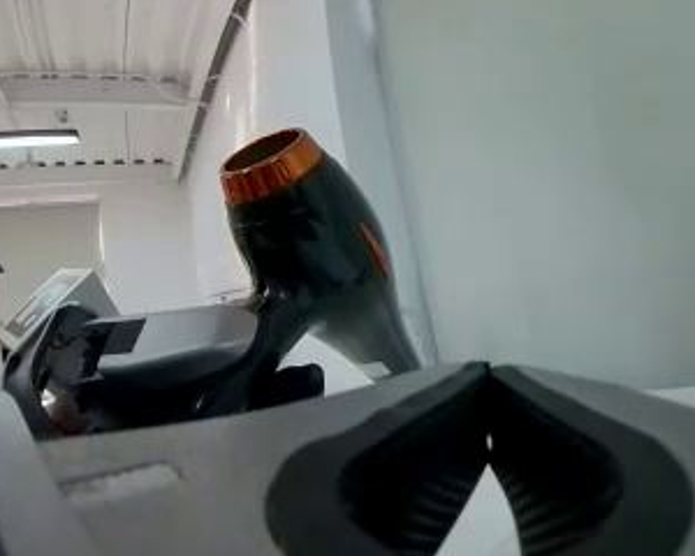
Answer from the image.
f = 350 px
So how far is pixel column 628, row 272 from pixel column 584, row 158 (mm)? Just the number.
255

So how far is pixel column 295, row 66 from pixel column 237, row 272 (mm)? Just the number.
1069

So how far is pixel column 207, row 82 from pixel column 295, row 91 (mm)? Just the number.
1722

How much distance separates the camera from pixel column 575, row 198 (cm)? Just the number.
60.1

